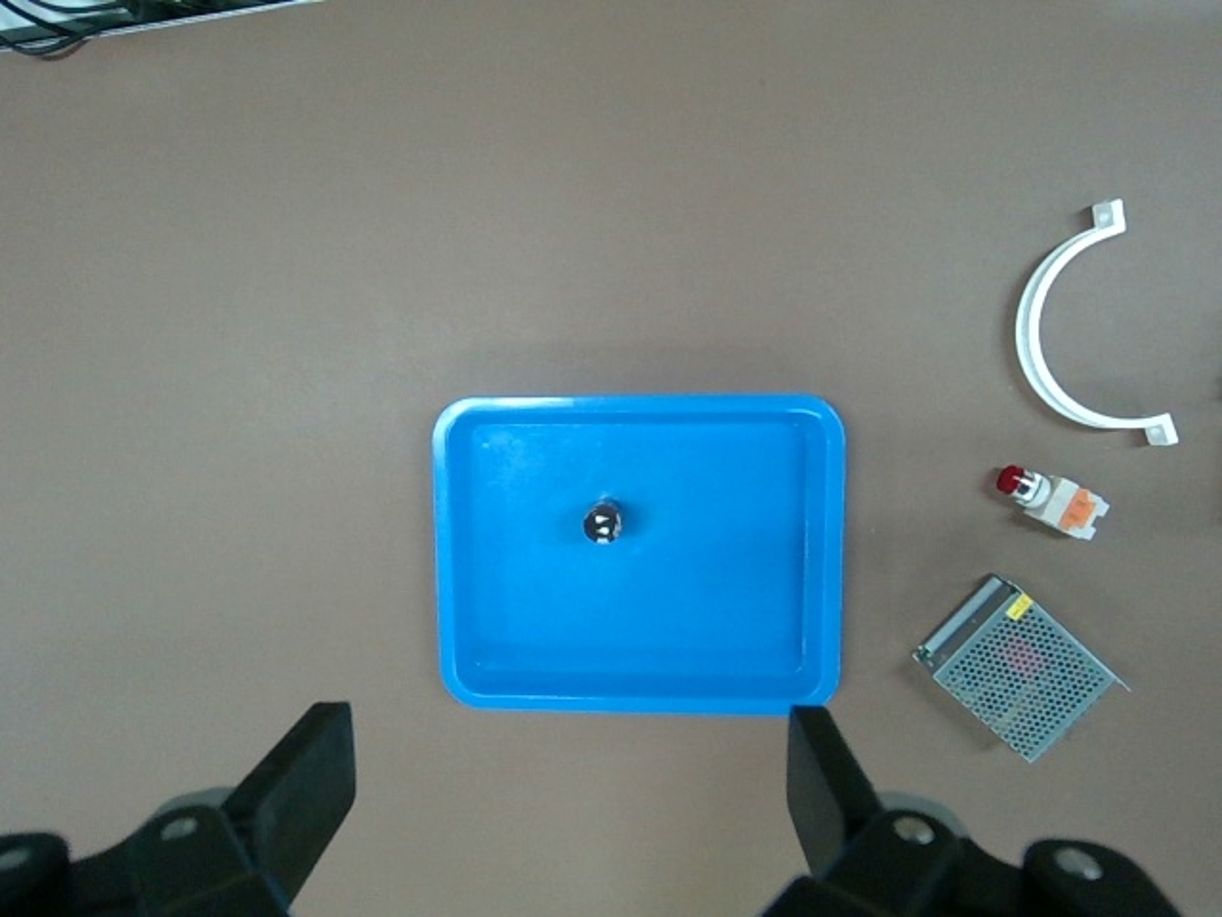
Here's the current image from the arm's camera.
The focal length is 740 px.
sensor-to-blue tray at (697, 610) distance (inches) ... 25.1
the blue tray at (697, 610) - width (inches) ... 13.1
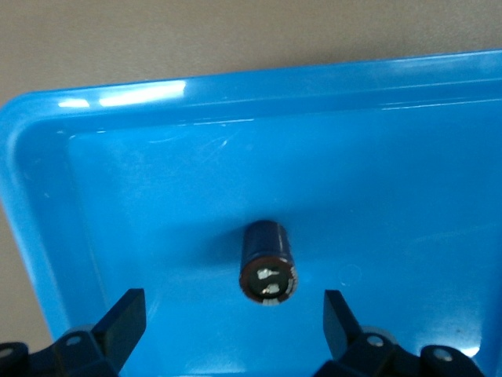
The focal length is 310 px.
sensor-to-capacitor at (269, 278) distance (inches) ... 6.1
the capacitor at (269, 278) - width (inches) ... 1.0
